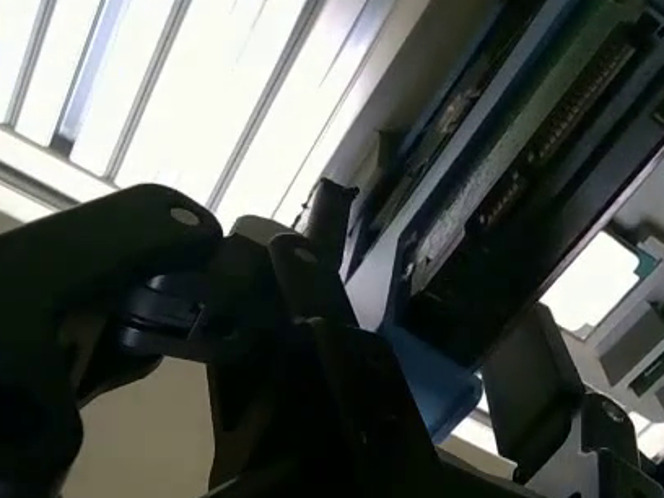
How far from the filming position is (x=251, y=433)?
0.311 feet

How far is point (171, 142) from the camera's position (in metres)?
0.268

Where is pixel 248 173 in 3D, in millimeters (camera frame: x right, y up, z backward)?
(-33, 30, -270)

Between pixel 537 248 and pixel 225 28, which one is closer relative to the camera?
pixel 537 248

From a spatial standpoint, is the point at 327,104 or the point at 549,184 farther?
the point at 327,104

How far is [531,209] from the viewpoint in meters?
0.098

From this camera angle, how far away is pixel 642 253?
245 millimetres

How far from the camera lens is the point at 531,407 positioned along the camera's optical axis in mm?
125

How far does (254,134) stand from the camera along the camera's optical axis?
0.858 feet

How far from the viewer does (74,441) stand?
0.219 feet

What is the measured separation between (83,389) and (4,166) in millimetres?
230

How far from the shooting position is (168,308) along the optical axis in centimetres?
9.9

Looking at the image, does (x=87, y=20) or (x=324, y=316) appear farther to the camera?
(x=87, y=20)

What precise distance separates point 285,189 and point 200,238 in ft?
0.550

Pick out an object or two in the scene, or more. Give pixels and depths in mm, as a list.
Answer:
- disk [534, 122]: 98 mm

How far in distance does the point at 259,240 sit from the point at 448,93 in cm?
12.7

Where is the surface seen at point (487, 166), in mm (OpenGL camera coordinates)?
(27, 14, -109)

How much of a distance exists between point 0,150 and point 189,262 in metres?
0.215
